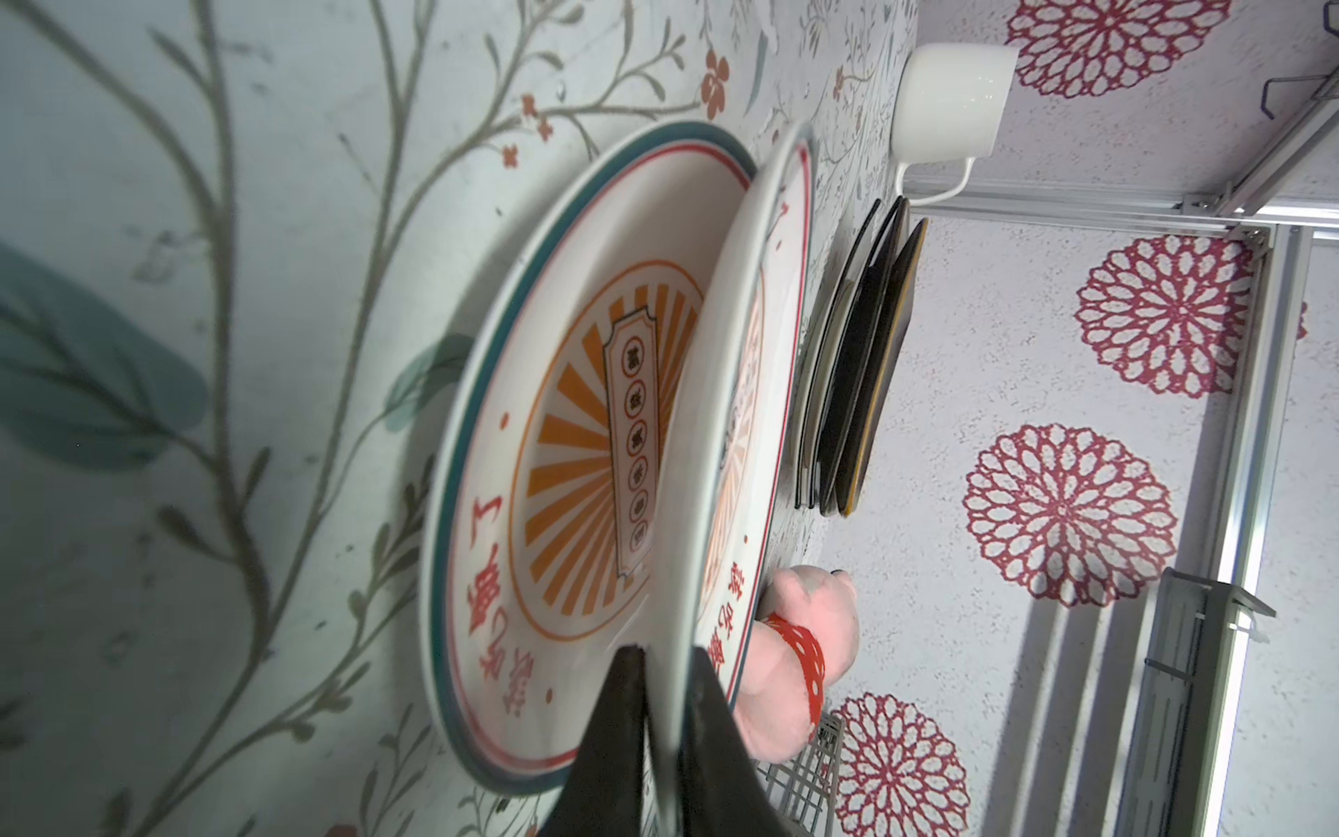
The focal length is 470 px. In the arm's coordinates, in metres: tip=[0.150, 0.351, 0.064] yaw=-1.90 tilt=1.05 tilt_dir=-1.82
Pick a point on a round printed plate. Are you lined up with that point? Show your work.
Round printed plate: pixel (541, 562)
Going straight down, the gripper lands at: (527, 603)
Offset right in the picture ≈ 0.007 m
Offset up in the picture ≈ 0.005 m
Picture right, in the arm's axes = (cos(yaw), sin(yaw)) = (cos(-1.90), sin(-1.90)) = (-0.323, -0.946)
Picture up, in the arm's axes = (-sin(yaw), cos(yaw)) = (0.946, -0.323)
Move = offset right × picture right + offset up × picture up = 0.007 × (-0.323, -0.946) + 0.005 × (0.946, -0.323) = (0.002, -0.008) m
Goal = tip + move = (0.150, 0.351) + (0.002, -0.008) = (0.152, 0.343) m
Distance to move = √(0.002² + (-0.008)²) = 0.008 m
Lined up (within 0.02 m)? 0.008 < 0.02, so yes
